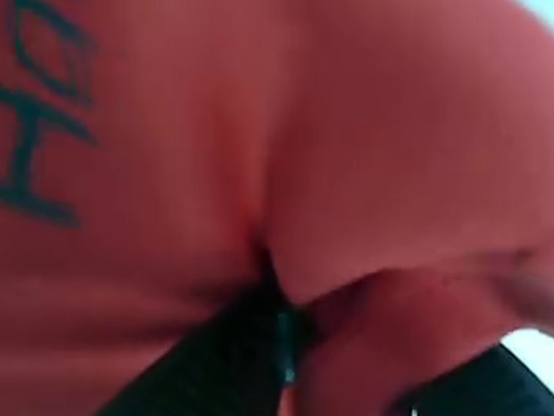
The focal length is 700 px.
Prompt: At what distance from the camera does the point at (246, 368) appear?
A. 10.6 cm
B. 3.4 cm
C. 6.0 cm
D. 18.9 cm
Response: A

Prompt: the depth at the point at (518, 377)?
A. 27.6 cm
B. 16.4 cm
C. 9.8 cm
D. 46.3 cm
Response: C

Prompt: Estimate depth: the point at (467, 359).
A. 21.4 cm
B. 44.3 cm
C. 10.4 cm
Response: C

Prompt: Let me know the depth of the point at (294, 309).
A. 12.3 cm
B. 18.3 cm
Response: A

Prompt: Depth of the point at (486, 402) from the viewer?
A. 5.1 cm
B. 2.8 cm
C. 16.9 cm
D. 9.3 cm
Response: D

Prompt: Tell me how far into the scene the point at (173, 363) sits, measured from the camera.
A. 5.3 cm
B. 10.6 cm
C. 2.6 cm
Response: B

